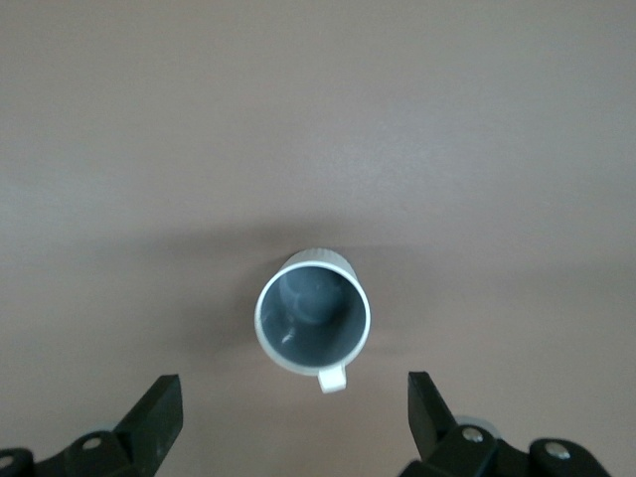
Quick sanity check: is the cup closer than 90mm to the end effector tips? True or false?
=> false
